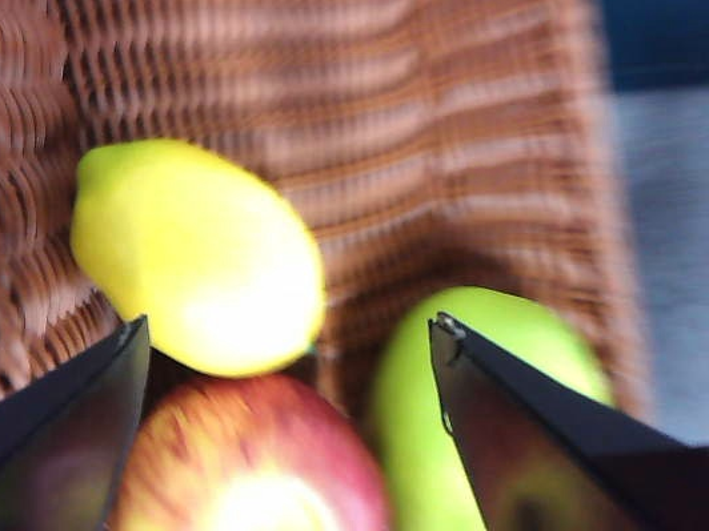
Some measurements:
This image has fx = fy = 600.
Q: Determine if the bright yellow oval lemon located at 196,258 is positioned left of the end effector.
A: yes
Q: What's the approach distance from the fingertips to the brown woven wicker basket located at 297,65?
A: approximately 12 centimetres
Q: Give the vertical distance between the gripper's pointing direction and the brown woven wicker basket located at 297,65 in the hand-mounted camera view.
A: up: 4 centimetres
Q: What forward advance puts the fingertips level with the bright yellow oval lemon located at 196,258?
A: approximately 4 centimetres
